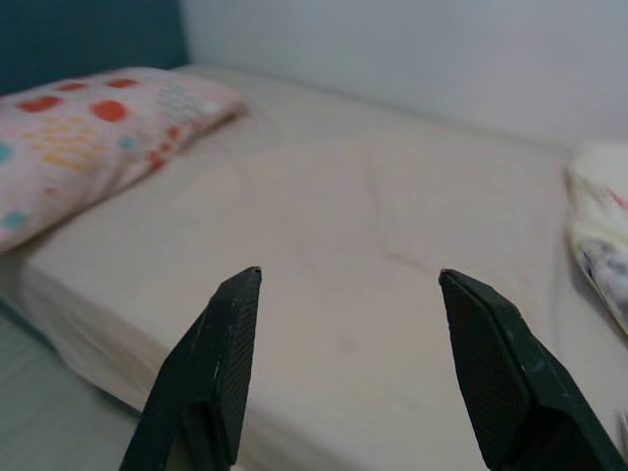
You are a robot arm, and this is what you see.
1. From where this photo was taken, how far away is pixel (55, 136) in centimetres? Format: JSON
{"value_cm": 64.8}
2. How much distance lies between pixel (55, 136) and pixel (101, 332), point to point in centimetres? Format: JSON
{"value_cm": 33.0}
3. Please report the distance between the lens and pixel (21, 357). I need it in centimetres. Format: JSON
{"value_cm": 95.7}
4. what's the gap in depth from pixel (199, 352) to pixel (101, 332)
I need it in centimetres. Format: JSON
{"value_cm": 48.7}
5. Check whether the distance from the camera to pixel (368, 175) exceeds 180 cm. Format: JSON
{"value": false}
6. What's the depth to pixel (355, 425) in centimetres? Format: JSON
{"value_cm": 42.5}
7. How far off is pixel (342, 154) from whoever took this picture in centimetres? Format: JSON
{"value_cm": 85.3}
